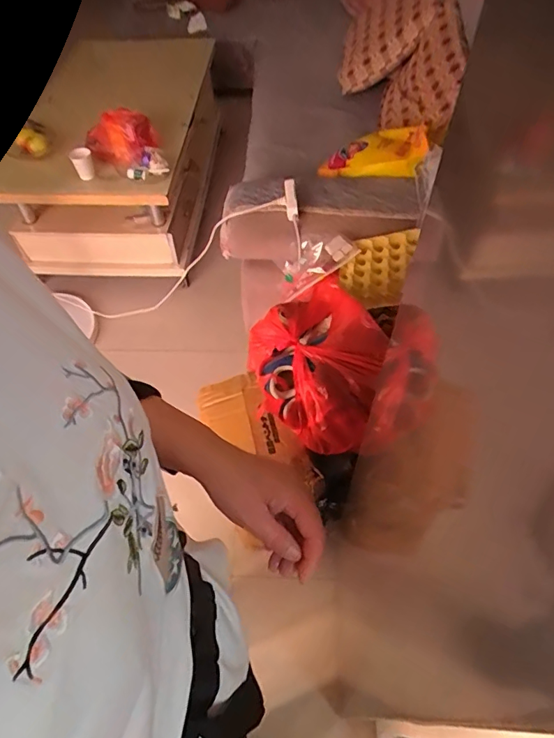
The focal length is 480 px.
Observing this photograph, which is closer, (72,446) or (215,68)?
(72,446)

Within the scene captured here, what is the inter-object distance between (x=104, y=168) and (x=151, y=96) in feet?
1.562

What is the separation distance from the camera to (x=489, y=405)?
4.540 feet

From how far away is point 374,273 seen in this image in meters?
1.208

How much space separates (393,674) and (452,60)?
164.4 centimetres

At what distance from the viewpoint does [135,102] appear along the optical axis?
183.1 cm

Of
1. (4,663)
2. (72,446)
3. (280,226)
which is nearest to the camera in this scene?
(4,663)

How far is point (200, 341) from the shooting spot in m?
1.832

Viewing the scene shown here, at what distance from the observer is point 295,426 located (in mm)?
936

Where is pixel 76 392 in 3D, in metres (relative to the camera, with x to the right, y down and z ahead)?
(-0.096, 0.011, 0.228)

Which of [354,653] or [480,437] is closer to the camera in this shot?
[354,653]

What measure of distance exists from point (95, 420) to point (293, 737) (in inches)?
47.06

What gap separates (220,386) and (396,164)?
0.827 m

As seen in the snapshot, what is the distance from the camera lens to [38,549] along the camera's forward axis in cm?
17.9

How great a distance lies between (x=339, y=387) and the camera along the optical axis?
3.052 ft

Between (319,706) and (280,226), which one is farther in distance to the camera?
(280,226)

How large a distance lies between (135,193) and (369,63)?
92.7cm

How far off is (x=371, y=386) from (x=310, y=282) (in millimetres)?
474

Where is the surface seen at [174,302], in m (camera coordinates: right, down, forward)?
(-0.396, -0.256, 1.838)

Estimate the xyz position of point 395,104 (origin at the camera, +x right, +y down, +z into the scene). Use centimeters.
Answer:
(40.0, -89.5, 161.4)

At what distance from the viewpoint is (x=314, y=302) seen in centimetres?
101.7

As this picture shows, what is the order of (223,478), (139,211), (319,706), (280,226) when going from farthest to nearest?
(139,211) → (280,226) → (319,706) → (223,478)

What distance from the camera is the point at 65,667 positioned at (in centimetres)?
16.7
